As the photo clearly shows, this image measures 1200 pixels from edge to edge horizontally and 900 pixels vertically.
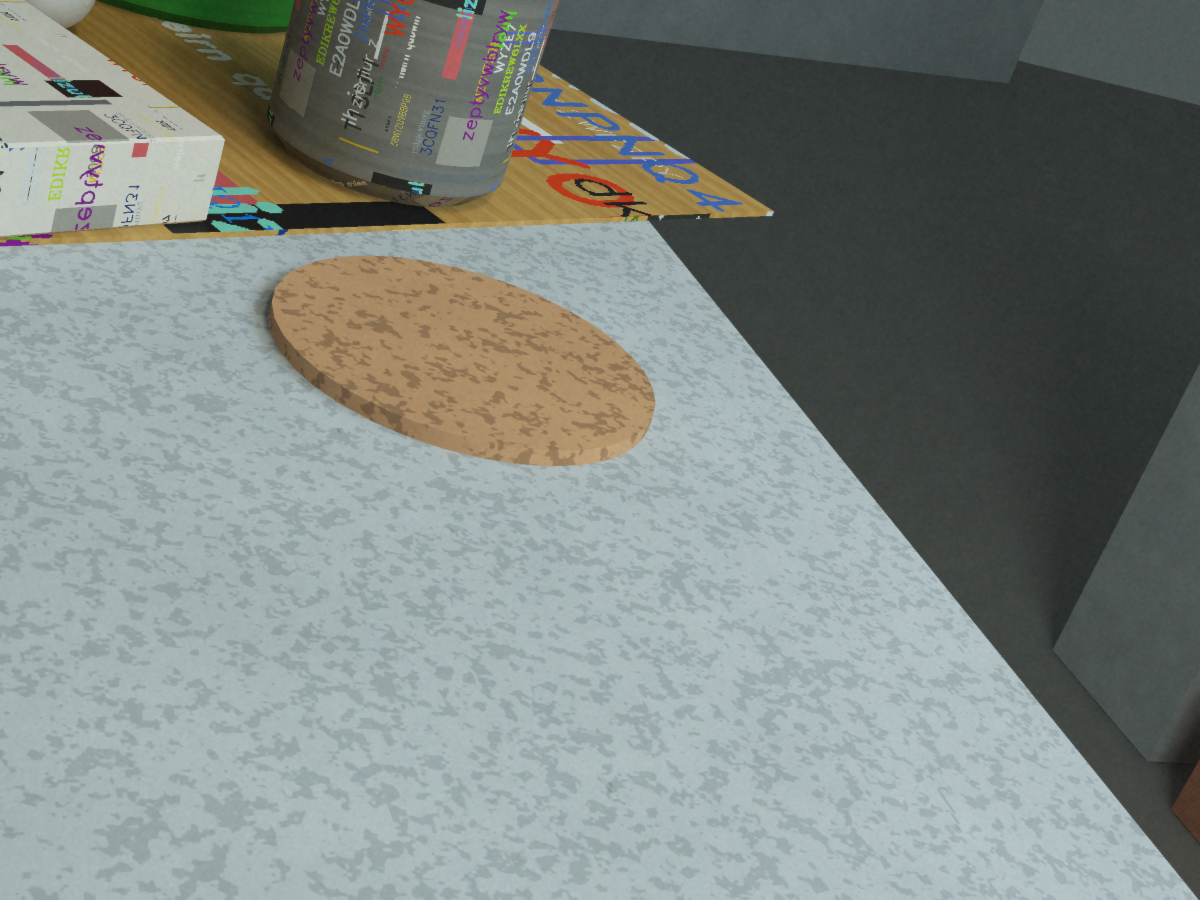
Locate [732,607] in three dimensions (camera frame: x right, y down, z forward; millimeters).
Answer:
(27, 32, 373)

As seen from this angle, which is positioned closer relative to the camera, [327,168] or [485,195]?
[327,168]

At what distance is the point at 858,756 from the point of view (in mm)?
339

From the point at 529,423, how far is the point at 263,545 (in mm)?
87

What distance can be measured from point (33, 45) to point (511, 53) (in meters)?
0.12

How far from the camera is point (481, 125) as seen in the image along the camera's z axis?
50.1 centimetres

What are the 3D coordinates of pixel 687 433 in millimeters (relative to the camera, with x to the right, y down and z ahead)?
(21, -4, 440)

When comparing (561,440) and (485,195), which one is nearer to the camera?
(561,440)

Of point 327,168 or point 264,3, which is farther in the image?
point 264,3

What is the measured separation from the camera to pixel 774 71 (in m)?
4.90

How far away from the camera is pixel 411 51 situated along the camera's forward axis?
0.48 metres

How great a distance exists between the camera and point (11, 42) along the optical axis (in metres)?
0.46

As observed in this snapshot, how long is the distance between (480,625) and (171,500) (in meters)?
0.06

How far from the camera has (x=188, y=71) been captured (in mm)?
549

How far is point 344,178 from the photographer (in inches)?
19.75

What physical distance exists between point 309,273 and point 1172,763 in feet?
6.80

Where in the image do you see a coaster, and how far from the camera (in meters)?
(461, 360), 0.426 meters

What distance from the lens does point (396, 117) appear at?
490 mm
